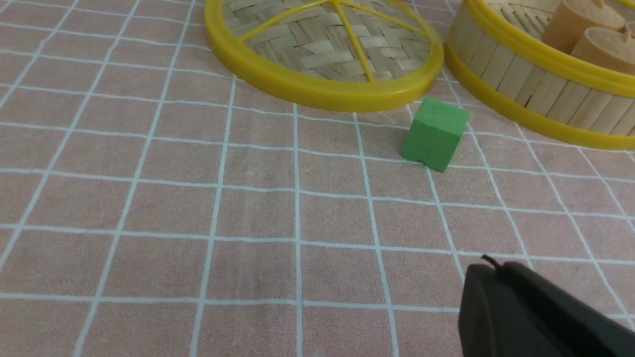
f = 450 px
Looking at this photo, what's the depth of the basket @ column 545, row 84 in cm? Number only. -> 36.1
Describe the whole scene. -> A brownish-pink surface with a grid of pale lines fills most of the view. At the top are a woven disc with a yellow rim and a round yellow-rimmed container with light brown items inside, with a small green block nearby. A dark gripper part shows in the lower right corner.
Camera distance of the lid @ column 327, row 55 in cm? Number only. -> 36.5
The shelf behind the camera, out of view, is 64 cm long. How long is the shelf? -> 64 cm long
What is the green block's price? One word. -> Unknown
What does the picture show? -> A round woven lid with a yellow rim, a yellow-rimmed round basket holding light brown objects, and a small green block sit on a checked surface.
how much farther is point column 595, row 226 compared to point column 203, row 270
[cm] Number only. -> 7.9
